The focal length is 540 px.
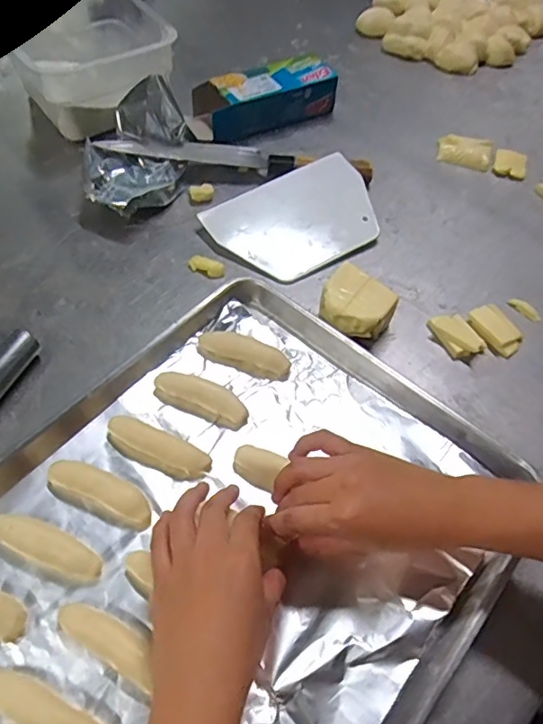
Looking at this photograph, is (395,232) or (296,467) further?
(395,232)

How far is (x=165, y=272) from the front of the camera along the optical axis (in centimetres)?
55.2

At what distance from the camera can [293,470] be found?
379 millimetres

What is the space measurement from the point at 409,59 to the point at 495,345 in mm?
544

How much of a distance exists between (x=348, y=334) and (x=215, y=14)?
70.4 cm

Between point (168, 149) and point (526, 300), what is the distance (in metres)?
0.432

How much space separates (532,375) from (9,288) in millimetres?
512

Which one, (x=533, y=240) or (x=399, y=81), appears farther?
(x=399, y=81)

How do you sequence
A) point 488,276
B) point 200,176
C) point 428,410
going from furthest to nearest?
1. point 200,176
2. point 488,276
3. point 428,410

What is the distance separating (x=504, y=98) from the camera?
0.766 metres

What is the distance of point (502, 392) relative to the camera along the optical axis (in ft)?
1.608

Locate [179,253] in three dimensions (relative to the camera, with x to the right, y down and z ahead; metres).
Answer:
(-0.098, -0.115, 0.567)

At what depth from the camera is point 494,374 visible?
19.71 inches

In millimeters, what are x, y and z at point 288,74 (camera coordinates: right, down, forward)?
(21, -369, 685)

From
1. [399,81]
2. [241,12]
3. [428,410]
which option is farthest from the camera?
[241,12]

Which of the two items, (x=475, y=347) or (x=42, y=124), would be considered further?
(x=42, y=124)

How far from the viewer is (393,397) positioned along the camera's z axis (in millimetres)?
466

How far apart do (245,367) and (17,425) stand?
197 mm

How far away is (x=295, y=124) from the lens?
707 mm

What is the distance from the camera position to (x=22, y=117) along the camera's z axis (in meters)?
0.683

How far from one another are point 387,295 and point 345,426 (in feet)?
0.423

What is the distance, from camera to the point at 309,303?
21.13 inches

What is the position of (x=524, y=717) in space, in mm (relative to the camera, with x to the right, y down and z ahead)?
(166, 233, 351)
